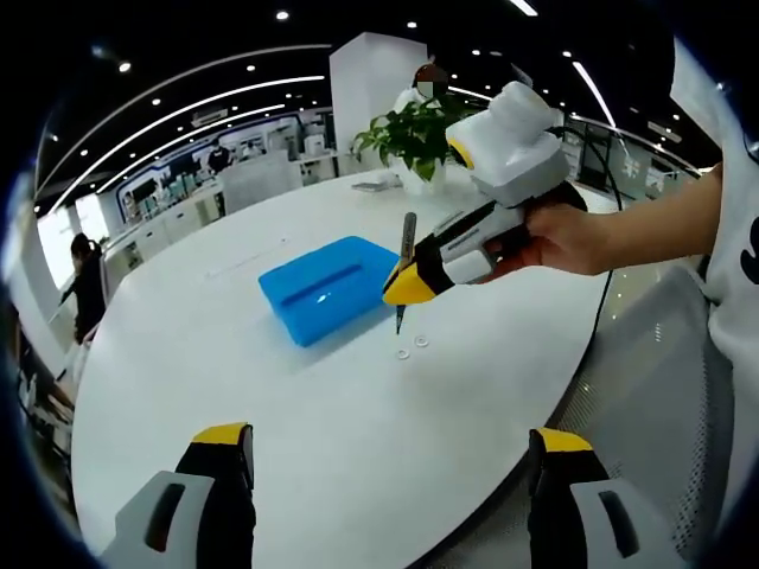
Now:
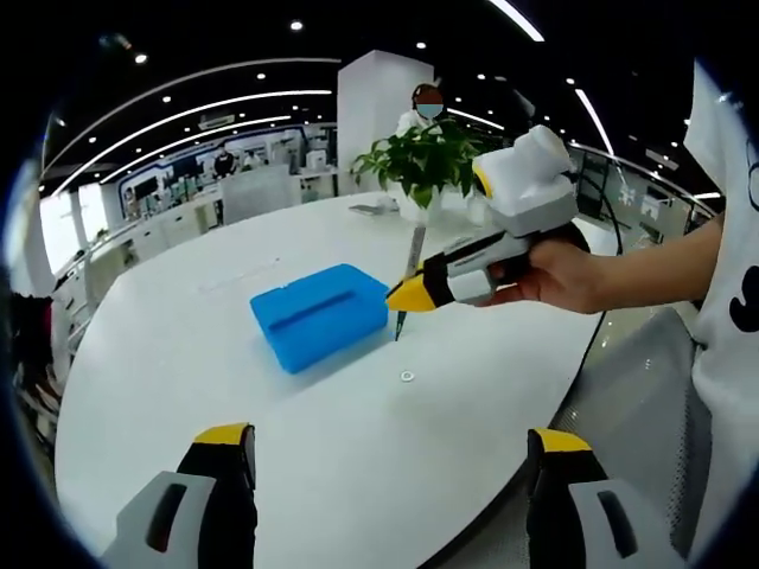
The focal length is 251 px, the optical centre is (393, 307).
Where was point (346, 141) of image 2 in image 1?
[343, 124]
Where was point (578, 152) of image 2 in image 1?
[579, 124]
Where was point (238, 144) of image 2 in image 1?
[234, 136]
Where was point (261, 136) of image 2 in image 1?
[256, 127]
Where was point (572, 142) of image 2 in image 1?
[572, 115]
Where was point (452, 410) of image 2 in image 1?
[469, 375]
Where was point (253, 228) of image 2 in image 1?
[256, 213]
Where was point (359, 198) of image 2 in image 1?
[361, 177]
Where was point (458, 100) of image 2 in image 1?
[454, 76]
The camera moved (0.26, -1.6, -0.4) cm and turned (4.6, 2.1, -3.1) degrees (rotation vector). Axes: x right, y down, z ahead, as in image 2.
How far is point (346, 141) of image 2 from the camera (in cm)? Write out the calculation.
Same point in image 1: (343, 124)
Lens distortion: too large to triangulate
Estimated depth ≈ 286.8 cm
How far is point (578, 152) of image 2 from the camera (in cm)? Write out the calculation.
Same point in image 1: (579, 124)
Lens distortion: too large to triangulate
Estimated depth ≈ 357.2 cm
